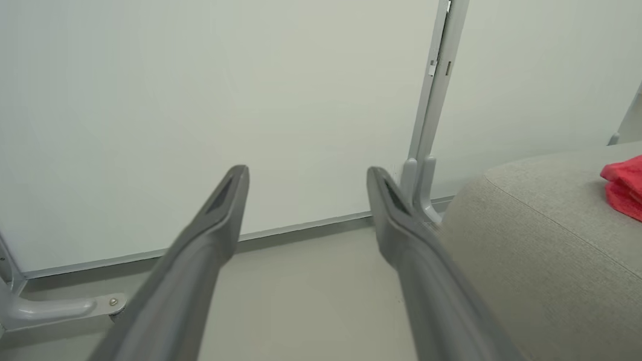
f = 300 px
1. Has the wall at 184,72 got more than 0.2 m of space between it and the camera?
yes
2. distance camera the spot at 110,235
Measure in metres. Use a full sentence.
The spot at 110,235 has a depth from the camera of 0.622 m.
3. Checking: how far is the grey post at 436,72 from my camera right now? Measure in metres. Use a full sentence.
From the lens, the grey post at 436,72 is about 0.738 m away.
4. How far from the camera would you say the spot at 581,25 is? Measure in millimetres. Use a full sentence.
The spot at 581,25 appears at a camera distance of 836 mm.
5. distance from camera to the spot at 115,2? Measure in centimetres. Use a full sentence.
The estimated depth of the spot at 115,2 from the camera is 42.5 cm.
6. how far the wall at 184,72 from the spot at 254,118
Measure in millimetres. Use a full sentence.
The real-world distance between the wall at 184,72 and the spot at 254,118 is approximately 164 mm.
